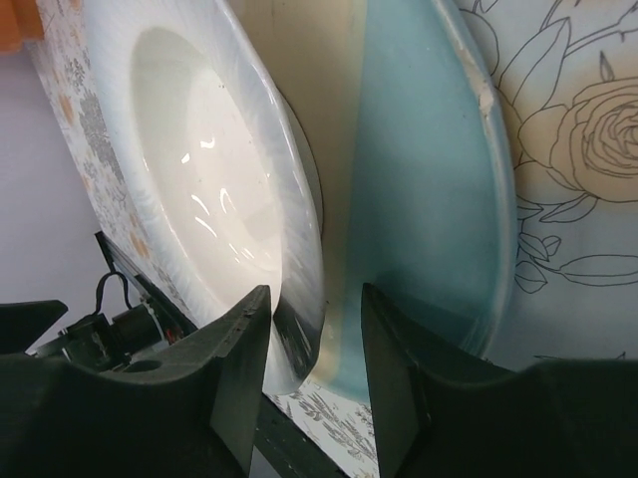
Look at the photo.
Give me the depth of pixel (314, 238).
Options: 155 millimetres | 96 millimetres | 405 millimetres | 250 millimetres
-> 96 millimetres
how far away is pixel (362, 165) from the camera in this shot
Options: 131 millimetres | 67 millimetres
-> 131 millimetres
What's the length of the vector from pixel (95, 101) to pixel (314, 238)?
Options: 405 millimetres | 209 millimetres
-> 405 millimetres
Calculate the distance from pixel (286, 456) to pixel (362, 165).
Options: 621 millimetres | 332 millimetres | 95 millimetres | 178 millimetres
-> 332 millimetres
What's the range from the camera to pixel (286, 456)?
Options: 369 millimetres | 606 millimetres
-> 369 millimetres
